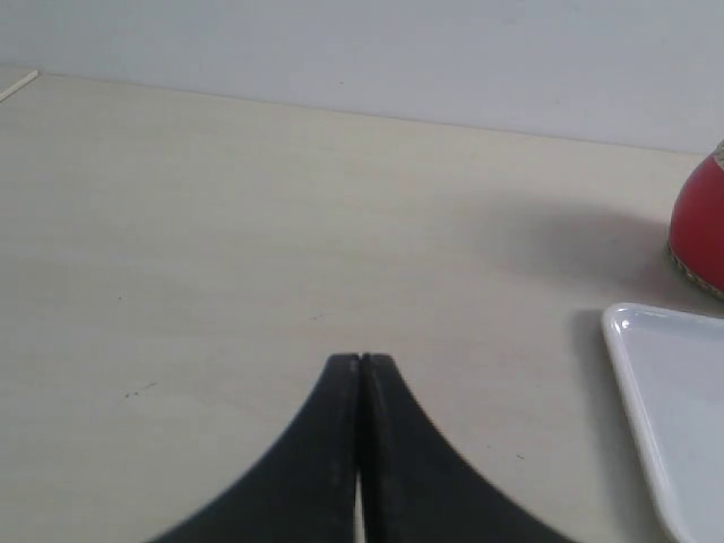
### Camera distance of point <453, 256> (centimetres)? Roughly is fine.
46

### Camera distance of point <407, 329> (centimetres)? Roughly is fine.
38

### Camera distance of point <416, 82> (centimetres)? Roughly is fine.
64

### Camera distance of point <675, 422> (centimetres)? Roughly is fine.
34

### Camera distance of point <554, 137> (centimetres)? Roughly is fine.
68

